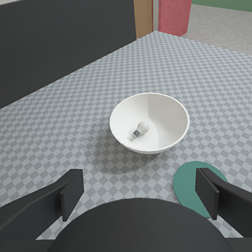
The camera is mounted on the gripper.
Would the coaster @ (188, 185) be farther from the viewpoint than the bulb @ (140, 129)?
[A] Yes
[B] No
[B] No
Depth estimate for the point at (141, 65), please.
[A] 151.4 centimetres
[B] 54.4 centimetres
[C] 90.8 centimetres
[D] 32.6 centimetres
[B] 54.4 centimetres
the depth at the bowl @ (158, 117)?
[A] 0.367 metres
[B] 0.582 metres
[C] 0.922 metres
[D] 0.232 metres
[A] 0.367 metres
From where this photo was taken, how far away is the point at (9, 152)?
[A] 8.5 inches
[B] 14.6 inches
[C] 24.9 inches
[B] 14.6 inches
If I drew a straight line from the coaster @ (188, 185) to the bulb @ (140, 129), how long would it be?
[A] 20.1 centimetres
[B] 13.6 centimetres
[B] 13.6 centimetres
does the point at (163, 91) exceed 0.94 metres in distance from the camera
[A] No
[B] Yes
[A] No
